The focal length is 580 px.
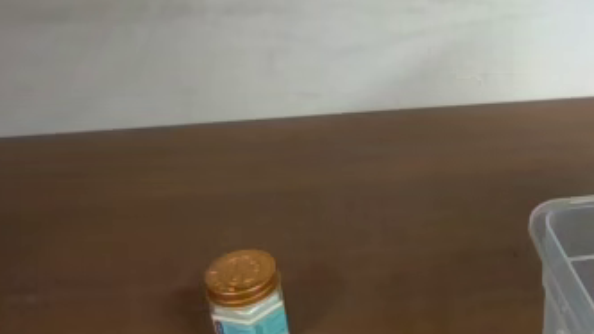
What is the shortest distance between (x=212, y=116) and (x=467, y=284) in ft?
1.209

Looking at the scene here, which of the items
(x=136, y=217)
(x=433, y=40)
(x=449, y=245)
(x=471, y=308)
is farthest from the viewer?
(x=433, y=40)

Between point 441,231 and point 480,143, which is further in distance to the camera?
point 480,143

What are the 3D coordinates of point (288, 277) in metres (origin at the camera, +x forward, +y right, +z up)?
(0.393, -0.004, -0.074)

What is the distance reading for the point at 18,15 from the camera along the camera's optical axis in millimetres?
611

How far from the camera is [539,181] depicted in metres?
0.459

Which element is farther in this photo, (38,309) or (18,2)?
(18,2)

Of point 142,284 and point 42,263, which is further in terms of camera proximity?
point 42,263

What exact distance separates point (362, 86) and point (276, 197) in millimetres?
189

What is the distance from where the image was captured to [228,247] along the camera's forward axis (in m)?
0.434

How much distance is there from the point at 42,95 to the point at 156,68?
0.122 m

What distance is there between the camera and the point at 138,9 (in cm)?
59.8

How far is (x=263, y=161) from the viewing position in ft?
1.796

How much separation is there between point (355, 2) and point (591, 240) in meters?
0.383

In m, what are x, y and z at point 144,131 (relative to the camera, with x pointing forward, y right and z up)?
(0.643, -0.155, 0.037)

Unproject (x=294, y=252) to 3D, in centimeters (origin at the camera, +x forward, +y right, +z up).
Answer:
(41.7, 0.0, -6.1)

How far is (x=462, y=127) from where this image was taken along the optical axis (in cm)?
56.6

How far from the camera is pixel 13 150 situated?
636 mm

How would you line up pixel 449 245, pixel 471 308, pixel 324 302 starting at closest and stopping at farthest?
pixel 471 308
pixel 324 302
pixel 449 245

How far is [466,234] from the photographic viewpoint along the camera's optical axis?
0.407m

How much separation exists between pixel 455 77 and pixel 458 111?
37mm

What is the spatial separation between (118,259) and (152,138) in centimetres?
21.0

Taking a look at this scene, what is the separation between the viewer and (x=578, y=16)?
0.561 metres
